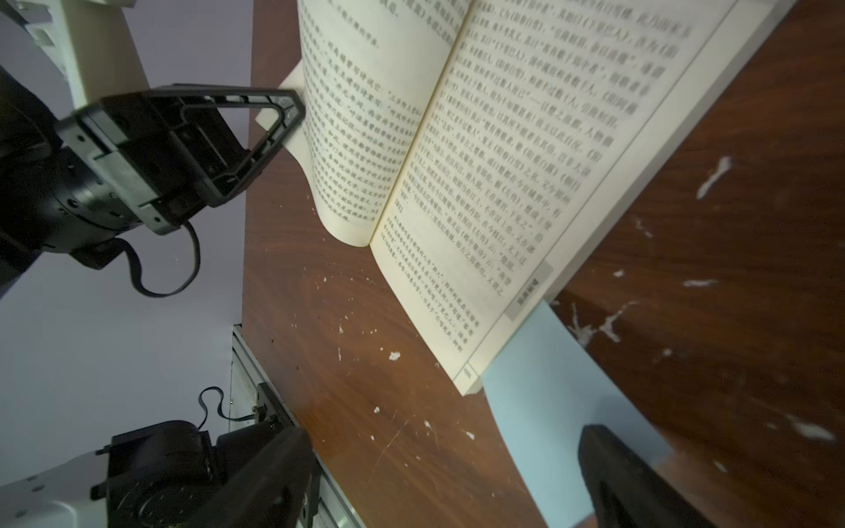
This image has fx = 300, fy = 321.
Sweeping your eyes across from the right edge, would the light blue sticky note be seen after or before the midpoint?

before

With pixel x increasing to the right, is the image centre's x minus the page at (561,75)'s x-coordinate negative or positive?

negative

